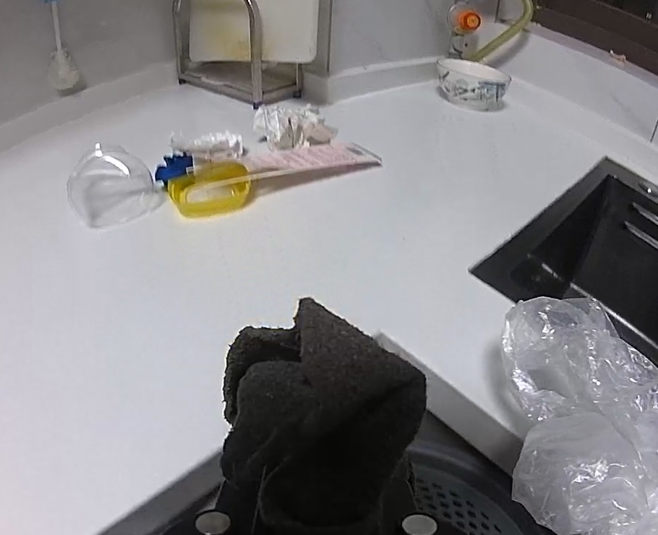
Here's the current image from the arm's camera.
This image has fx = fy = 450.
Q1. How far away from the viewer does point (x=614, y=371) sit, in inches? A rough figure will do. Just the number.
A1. 6

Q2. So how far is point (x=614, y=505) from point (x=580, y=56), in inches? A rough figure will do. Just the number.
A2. 28

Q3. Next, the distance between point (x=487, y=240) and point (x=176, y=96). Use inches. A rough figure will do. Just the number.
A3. 20

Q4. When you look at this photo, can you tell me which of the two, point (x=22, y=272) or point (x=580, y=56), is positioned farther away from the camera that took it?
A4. point (x=580, y=56)

